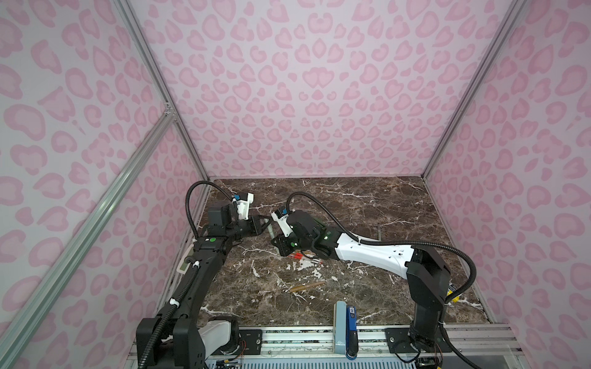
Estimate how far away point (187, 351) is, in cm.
39.5
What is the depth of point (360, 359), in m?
0.722
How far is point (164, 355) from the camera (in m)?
0.412
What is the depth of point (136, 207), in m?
0.786
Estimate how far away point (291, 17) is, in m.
0.753
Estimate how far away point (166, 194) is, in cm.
94.7
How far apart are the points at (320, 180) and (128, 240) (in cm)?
84.1
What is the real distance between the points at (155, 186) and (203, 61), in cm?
49.8
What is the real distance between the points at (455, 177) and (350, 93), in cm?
61.1
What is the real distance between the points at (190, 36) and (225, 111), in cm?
27.8
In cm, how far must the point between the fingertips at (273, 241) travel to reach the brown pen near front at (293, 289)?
20.6
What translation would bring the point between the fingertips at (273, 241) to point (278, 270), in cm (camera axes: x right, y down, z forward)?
0.5, 13.4, 9.7
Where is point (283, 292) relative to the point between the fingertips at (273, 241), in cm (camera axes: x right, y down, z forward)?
3.1, 19.9, 4.6
